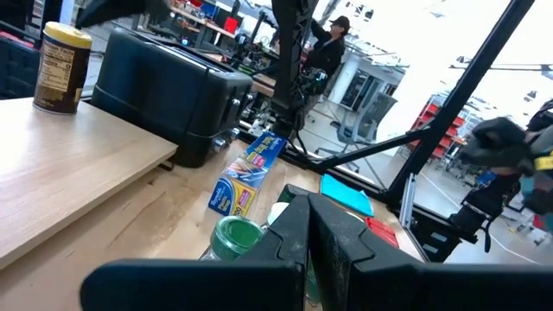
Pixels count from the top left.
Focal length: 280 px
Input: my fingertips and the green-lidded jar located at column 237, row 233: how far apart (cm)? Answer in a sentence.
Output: The gap between the jaw tips and the green-lidded jar located at column 237, row 233 is about 12.1 centimeters.
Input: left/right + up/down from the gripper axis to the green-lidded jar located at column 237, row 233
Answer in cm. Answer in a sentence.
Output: In the gripper's frame, pointing the fingers straight at the green-lidded jar located at column 237, row 233 calls for a shift of 4.2 centimeters to the left and 7.3 centimeters down.
